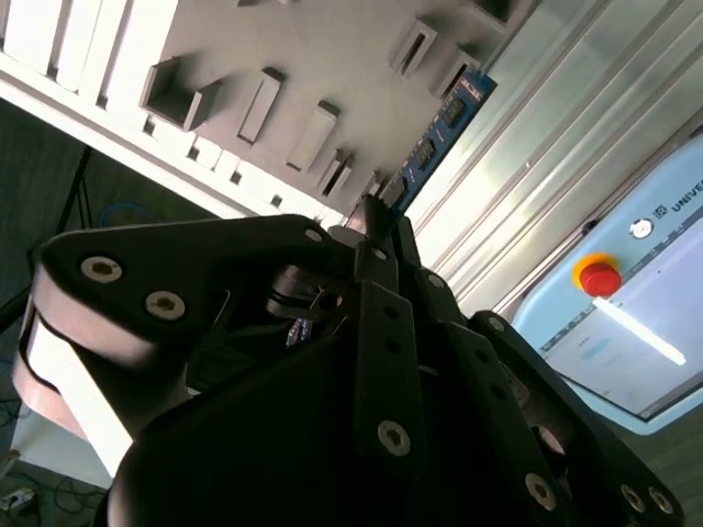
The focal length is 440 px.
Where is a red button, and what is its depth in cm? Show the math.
Location: (601, 280)
Edges: (599, 262), (601, 295)
Span in the image = √((601 − 599)² + (295 − 262)²) = 33 px
Actual span ≈ 2.7 cm
Depth = focal length × actual span / span in the image = 440 × 2.7 / 33 = 36.0 cm
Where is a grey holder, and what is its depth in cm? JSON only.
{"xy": [187, 109], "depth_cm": 32.7}
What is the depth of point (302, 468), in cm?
6.3
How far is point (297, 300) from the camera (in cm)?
11.3
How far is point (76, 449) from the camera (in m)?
1.766
